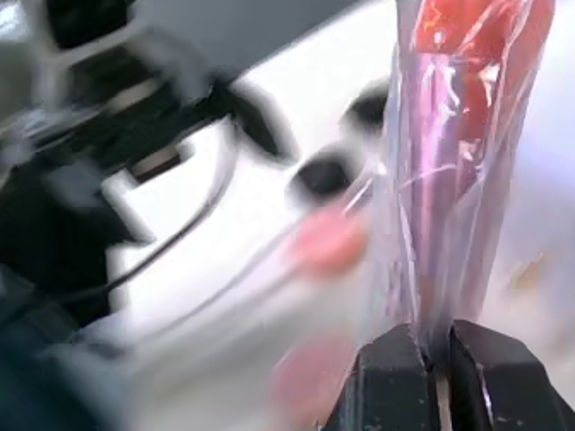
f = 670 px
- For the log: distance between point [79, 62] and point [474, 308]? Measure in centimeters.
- 27.5 centimeters
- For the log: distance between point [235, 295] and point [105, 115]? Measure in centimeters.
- 19.3 centimeters
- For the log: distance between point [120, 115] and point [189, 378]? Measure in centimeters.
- 18.8 centimeters
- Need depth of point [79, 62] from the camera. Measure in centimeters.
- 32.9 centimeters
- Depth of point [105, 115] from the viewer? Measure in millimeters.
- 346 millimeters
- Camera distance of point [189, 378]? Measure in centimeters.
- 45.0 centimeters
